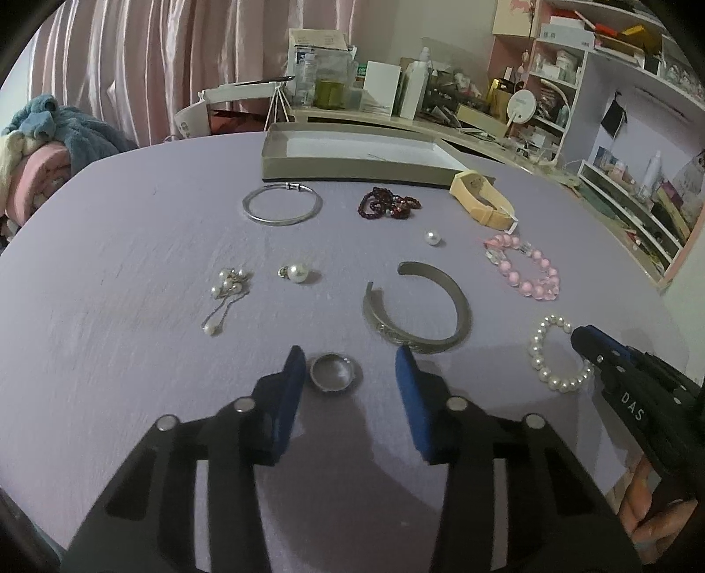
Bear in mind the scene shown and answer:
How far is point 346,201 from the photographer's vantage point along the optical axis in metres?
0.246

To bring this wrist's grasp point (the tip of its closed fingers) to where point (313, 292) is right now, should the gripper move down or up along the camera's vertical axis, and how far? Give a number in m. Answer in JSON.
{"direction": "up", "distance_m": 0.032}

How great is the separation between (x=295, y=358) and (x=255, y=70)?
1.111 m

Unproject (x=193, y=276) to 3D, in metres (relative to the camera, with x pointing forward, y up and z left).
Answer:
(0.157, 0.008, 0.104)

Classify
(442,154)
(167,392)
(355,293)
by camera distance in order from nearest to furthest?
(167,392)
(355,293)
(442,154)

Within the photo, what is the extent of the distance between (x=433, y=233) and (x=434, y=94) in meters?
1.023

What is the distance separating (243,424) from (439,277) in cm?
15.4

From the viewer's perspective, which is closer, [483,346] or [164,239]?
[483,346]

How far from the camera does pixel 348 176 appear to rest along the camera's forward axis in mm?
274

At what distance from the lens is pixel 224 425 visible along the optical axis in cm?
6.7

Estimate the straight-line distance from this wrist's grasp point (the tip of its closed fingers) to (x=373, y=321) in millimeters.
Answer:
27

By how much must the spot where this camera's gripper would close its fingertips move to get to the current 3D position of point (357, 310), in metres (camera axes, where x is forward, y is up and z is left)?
(0.026, 0.022, -0.004)

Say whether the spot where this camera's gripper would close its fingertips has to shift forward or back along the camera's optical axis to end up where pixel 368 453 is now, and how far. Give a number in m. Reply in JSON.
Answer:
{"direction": "back", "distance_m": 0.030}

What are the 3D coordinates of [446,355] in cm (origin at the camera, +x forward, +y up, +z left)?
(14.1, -3.7, -5.2)

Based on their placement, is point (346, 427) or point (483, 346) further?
point (483, 346)

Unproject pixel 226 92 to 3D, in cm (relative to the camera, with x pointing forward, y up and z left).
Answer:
(51.9, 51.5, 33.0)

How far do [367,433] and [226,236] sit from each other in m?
0.168

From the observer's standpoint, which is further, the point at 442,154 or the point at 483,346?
the point at 442,154

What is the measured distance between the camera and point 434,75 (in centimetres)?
80.0

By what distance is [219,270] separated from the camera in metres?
0.164

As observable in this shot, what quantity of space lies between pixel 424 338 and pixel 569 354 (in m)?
0.121

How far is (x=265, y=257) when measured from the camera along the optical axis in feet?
0.584

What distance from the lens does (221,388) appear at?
4.38 inches

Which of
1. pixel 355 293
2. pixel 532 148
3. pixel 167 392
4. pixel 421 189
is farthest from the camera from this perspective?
pixel 532 148

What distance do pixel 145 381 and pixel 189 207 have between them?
0.567 ft

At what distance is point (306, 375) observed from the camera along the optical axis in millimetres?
124

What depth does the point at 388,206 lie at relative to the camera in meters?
0.240
